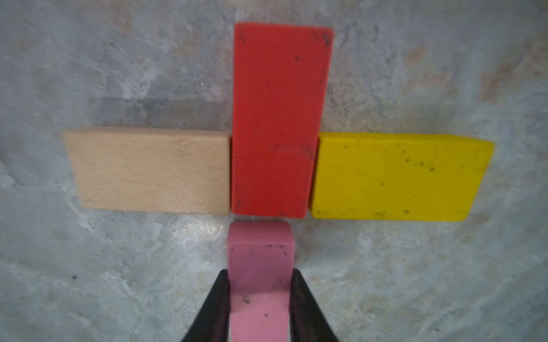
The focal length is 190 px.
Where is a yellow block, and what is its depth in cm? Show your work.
Location: (397, 177)
Edge pixels: (314, 175), (482, 178)
Apparent size = √((482 - 314)² + (178 - 175)²) = 168 px
Actual size ≈ 6.4 cm
Distance = focal length × actual size / apparent size = 190 × 6.4 / 168 = 7.2 cm
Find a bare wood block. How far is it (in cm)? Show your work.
Location: (147, 171)
Edge pixels: (71, 166), (229, 173)
Apparent size = √((229 - 71)² + (173 - 166)²) = 158 px
Actual size ≈ 5.9 cm
Distance = focal length × actual size / apparent size = 190 × 5.9 / 158 = 7.1 cm
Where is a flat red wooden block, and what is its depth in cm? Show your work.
Location: (278, 118)
Edge pixels: (233, 117), (320, 123)
Apparent size = √((320 - 233)² + (123 - 117)²) = 87 px
Actual size ≈ 3.0 cm
Distance = focal length × actual size / apparent size = 190 × 3.0 / 87 = 6.6 cm
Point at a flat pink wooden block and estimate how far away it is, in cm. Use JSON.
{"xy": [261, 246], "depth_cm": 7.8}
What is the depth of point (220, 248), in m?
0.100
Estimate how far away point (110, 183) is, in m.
0.074
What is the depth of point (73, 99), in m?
0.078
